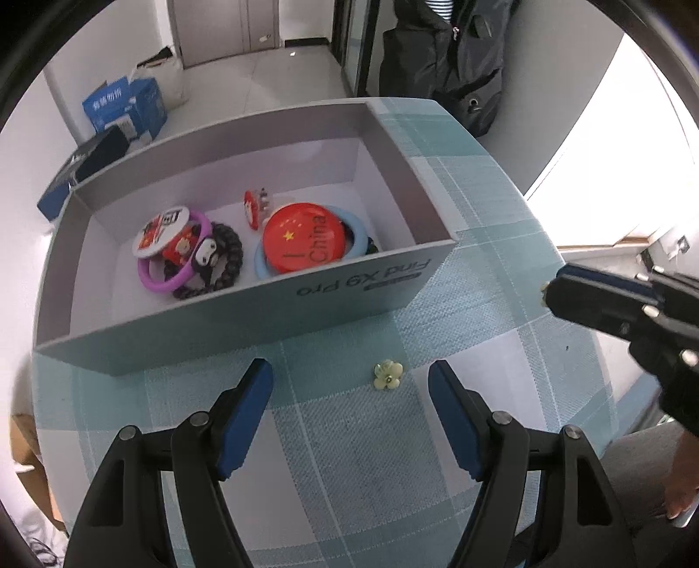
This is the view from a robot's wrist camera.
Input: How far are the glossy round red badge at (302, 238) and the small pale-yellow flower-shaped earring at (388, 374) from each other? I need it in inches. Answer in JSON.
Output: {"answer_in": 3.1}
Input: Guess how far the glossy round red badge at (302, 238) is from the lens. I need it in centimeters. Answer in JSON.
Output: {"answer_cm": 13.0}
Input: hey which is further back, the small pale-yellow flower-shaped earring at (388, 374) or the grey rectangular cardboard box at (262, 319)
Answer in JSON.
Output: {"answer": "small pale-yellow flower-shaped earring"}
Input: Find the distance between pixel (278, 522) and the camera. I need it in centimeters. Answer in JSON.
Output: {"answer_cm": 9.2}
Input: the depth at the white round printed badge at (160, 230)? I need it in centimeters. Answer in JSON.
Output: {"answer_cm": 11.9}
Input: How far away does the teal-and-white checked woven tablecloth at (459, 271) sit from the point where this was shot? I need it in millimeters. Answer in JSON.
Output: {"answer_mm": 152}
